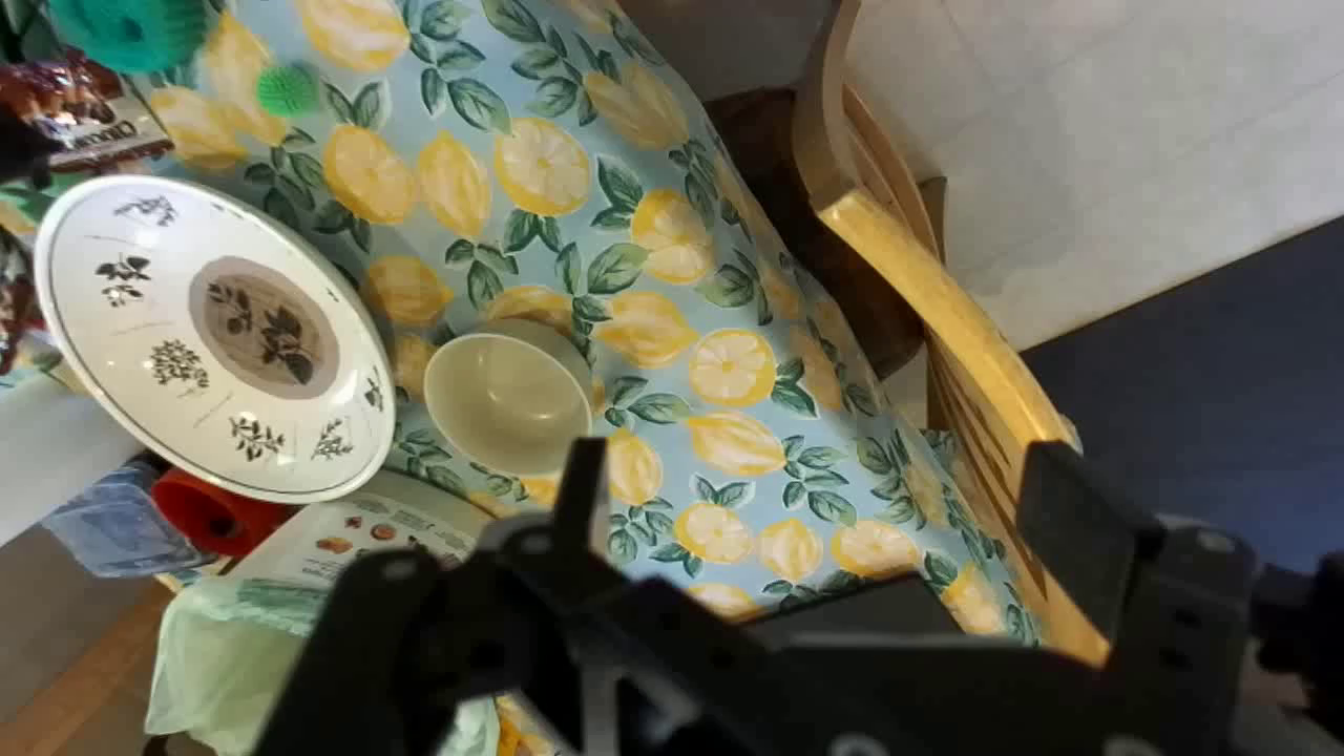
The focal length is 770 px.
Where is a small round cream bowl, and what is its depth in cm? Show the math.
Pixel: (509, 399)
Edge pixels: (425, 397), (588, 397)
Size in pixels = 588 - 425 = 163 px
Physical size ~ 13.9 cm
Distance = focal length * physical size / size in pixels = 770 * 13.9 / 163 = 65.7 cm
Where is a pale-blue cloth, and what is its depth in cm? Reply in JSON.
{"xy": [725, 369], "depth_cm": 65.4}
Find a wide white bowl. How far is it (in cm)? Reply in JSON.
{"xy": [215, 336], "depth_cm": 76.2}
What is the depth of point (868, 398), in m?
0.750
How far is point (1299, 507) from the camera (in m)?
1.471
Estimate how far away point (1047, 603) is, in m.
0.856
